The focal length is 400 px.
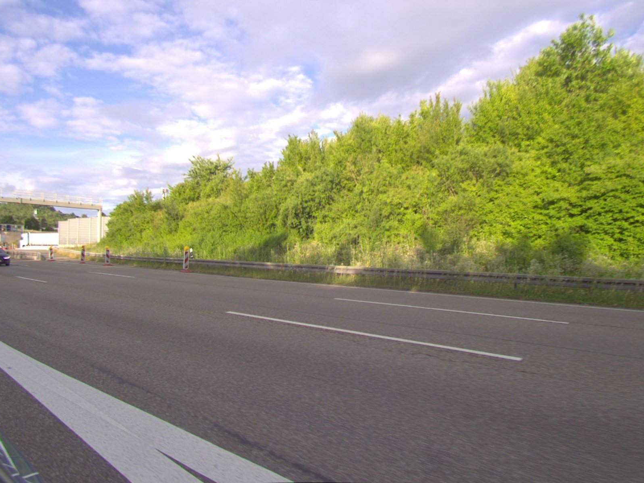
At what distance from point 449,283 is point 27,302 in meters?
12.7

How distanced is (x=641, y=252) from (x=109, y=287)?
64.7 feet

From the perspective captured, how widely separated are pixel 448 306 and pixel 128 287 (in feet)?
35.3

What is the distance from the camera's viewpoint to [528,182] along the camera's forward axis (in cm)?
2039

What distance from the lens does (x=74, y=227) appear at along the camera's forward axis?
79.1 metres

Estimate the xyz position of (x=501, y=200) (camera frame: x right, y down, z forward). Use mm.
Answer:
(8948, -2009, 20179)

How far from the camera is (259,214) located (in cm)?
2819

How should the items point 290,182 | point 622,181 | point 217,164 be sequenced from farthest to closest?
point 217,164
point 290,182
point 622,181

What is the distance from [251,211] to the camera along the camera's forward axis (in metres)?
29.1

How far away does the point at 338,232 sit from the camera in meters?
23.5

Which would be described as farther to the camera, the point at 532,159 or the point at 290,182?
the point at 290,182

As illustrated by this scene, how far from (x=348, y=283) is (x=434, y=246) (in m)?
5.74

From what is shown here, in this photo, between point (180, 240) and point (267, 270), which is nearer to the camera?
point (267, 270)

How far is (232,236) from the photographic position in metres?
30.6

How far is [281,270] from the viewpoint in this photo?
62.2 ft

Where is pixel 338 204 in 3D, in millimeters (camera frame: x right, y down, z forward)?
(1101, -2351, 26499)

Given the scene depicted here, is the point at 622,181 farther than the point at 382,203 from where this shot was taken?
No

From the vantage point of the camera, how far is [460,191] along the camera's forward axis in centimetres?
2289

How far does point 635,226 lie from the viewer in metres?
16.0

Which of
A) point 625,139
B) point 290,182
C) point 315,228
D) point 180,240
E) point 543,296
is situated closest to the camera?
point 543,296

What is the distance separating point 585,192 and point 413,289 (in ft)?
29.9

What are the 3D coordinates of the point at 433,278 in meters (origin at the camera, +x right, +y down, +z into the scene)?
(4.15, 1.34, 15.08)

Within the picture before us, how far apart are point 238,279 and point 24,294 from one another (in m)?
8.20
